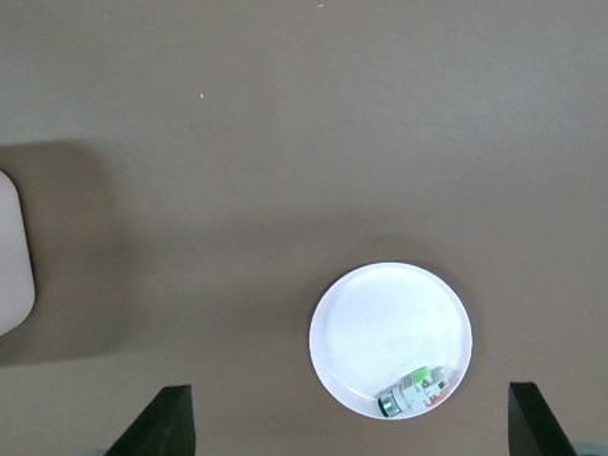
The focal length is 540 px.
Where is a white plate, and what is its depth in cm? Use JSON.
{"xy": [390, 321], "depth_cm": 61.4}
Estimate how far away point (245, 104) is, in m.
0.602
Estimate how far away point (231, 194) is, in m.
0.612
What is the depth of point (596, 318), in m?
0.616
